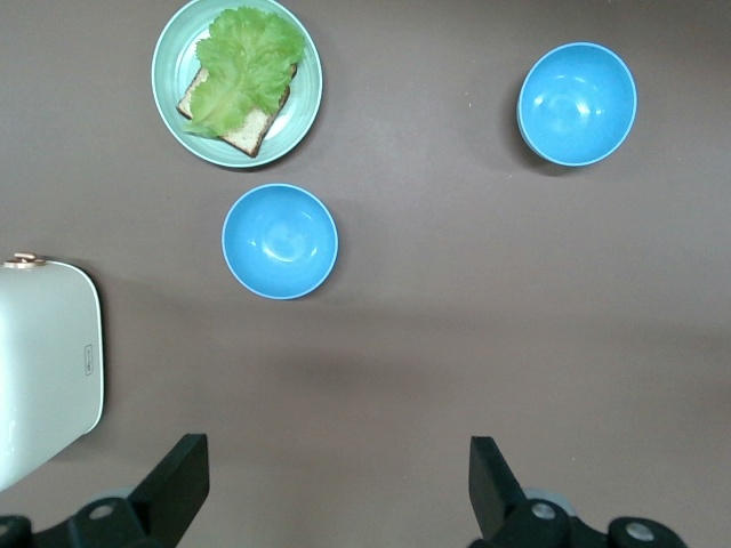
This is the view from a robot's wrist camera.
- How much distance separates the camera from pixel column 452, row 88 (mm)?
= 543
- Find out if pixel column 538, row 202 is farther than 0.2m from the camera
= Yes.
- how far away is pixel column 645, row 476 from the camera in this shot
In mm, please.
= 616
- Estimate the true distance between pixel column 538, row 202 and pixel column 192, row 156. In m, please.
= 0.441
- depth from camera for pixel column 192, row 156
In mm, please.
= 553
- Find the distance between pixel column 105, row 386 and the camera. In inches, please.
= 23.3
